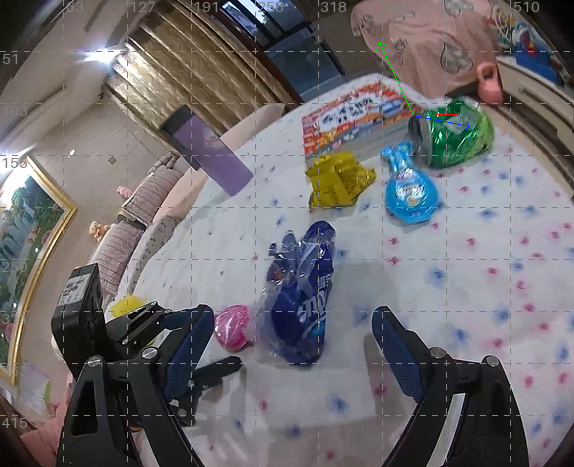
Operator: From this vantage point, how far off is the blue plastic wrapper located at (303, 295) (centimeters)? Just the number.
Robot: 12.4
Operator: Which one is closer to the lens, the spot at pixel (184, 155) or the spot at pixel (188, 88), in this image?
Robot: spot at pixel (184, 155)
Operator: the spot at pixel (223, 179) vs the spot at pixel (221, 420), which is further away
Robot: spot at pixel (223, 179)
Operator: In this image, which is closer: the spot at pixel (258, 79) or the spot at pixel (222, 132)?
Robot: spot at pixel (258, 79)
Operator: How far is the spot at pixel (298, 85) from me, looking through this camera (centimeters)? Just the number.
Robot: 277.6
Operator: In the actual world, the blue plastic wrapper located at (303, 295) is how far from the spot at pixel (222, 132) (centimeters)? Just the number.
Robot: 245.3
